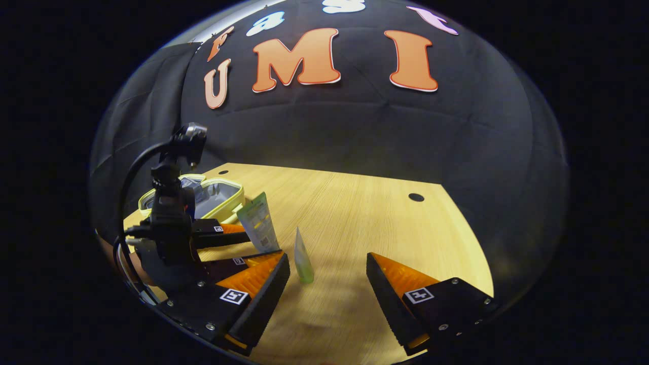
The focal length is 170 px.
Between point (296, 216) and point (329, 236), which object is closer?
point (329, 236)

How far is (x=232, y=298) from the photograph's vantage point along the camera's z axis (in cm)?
6.6

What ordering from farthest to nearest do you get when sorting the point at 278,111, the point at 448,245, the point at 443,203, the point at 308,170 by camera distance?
1. the point at 308,170
2. the point at 278,111
3. the point at 443,203
4. the point at 448,245

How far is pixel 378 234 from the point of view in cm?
34.4

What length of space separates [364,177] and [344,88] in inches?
14.61

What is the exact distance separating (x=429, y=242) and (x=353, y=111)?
48.8cm

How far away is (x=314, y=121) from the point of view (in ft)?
1.78

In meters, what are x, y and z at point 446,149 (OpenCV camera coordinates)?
(0.440, -0.193, 0.447)

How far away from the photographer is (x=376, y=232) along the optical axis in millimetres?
352

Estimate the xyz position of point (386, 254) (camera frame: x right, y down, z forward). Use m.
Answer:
(0.126, 0.126, 0.293)

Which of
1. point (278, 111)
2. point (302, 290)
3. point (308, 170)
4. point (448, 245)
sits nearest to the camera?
point (302, 290)

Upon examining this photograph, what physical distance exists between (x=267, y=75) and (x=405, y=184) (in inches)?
27.75

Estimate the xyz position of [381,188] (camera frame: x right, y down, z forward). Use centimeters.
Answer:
(19.7, -3.5, 53.1)

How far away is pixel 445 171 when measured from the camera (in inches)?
19.68

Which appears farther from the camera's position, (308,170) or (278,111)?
(308,170)

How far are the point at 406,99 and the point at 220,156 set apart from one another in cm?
96.2

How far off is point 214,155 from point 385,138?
930 mm

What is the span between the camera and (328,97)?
46.3 cm

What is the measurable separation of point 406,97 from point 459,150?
285mm

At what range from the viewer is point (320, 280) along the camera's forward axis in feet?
0.81

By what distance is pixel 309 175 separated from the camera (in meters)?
0.64

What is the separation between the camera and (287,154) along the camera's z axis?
2.233 ft

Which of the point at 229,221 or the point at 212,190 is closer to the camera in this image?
the point at 229,221
